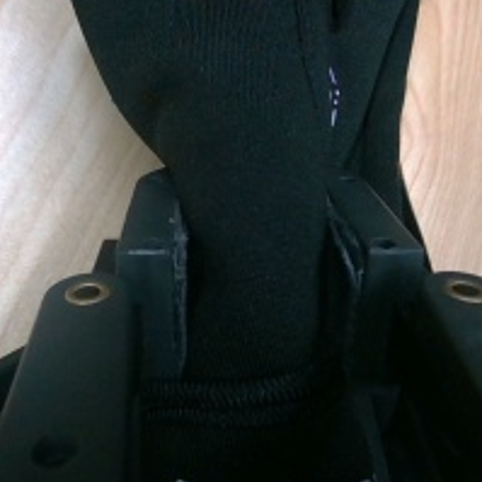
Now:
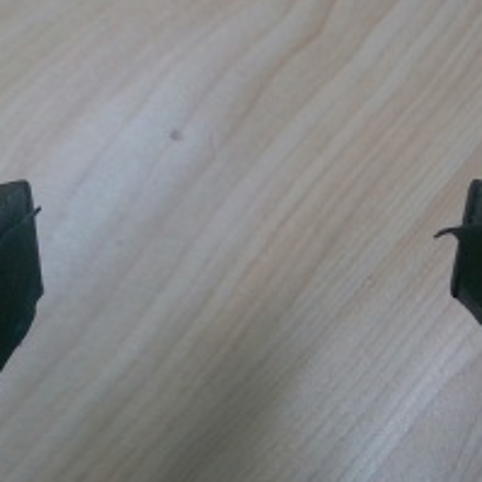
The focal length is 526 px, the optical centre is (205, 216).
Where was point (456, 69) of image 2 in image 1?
hidden
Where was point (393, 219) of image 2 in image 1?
hidden
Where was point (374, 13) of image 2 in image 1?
[62, 16]
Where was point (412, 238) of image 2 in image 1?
hidden
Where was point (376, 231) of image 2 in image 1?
hidden
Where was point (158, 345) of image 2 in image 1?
out of view
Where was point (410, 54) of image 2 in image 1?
hidden
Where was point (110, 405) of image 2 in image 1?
out of view
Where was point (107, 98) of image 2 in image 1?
out of view
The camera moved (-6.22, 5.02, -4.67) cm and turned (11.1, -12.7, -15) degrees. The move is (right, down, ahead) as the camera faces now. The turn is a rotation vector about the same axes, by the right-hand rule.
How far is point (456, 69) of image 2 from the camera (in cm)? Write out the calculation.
Same point in image 1: hidden, so can't triangulate
Depth by eye ≈ 20.2 cm
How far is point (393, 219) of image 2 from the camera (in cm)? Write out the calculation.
Same point in image 1: hidden, so can't triangulate
Depth by eye ≈ 16.5 cm
